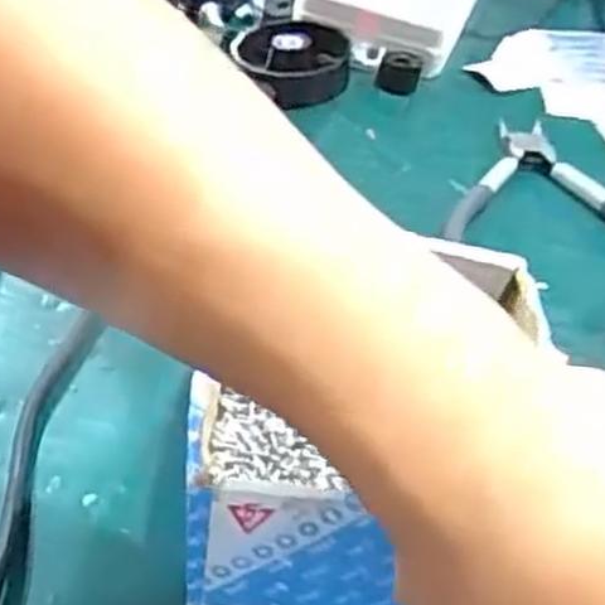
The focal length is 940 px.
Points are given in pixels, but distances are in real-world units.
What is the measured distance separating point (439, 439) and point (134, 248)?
71 millimetres

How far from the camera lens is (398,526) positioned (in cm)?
19.6

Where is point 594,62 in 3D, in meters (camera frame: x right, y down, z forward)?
(0.181, -0.146, 0.637)

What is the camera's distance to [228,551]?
26.6 centimetres

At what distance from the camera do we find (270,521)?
0.844ft

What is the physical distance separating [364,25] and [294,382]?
440 mm

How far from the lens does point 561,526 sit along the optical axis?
18.7 cm

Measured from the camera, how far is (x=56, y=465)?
340 millimetres

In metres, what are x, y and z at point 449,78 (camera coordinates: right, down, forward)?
(0.087, -0.131, 0.604)

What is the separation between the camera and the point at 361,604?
28.1cm

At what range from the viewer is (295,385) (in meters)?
0.187

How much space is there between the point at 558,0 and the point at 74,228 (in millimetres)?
588

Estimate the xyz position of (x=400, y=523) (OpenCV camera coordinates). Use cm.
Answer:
(2.0, 4.7, 19.5)

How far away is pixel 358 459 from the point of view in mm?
190

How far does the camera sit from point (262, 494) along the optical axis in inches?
10.02

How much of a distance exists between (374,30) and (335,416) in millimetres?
437
